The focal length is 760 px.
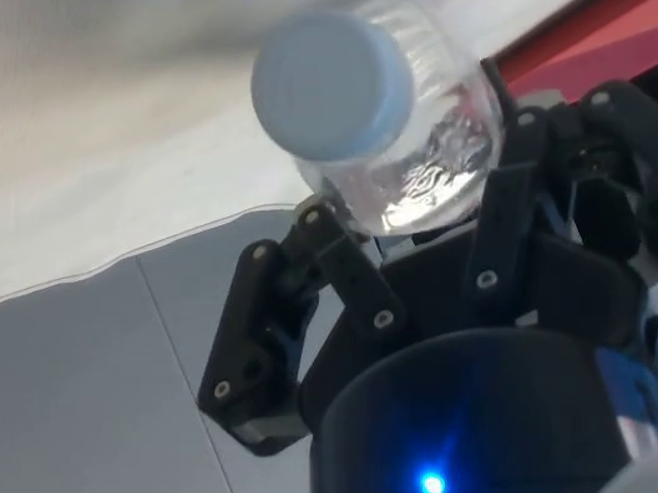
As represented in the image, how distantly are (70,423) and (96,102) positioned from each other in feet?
3.163

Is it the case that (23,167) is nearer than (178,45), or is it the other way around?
(178,45)

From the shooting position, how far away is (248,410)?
0.529 ft

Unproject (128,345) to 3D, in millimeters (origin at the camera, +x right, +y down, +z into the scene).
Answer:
(-299, 148, 1132)

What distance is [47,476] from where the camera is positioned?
41.83 inches

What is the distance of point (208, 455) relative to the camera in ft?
3.685

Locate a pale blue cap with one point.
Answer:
(334,81)

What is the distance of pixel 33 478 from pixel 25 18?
103.8 cm

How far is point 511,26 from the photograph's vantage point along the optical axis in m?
0.344

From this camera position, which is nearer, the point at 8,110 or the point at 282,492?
the point at 8,110

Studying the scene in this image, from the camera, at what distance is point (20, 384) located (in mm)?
1082

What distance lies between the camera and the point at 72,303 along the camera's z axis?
44.41 inches

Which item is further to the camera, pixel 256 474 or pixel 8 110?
pixel 256 474

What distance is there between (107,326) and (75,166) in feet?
2.944

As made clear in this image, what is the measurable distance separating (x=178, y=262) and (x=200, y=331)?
0.376 ft

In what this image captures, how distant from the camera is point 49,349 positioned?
1.104 meters

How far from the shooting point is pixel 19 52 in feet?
0.546

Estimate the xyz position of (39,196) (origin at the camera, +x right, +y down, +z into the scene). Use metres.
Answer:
(-0.117, -0.020, 0.306)
